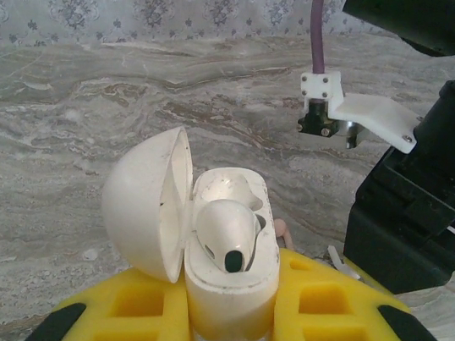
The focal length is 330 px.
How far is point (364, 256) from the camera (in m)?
0.199
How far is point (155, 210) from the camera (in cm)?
6.1
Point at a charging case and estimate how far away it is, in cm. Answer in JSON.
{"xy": [234, 272], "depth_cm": 6.4}
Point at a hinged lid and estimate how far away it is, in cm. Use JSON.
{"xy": [147, 204], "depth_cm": 6.2}
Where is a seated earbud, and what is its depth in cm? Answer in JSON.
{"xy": [226, 233], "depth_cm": 6.7}
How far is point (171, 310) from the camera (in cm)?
6.1
